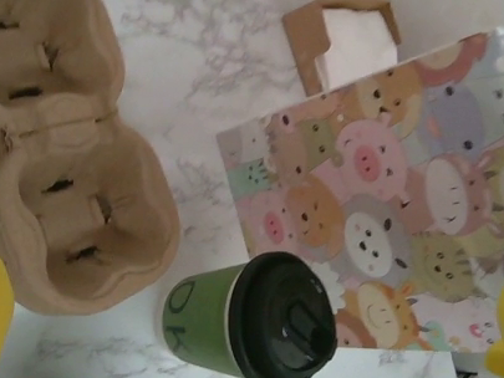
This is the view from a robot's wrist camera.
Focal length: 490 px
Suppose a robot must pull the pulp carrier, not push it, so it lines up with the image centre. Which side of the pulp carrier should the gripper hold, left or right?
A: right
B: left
A
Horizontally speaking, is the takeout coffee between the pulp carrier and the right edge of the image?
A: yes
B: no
A
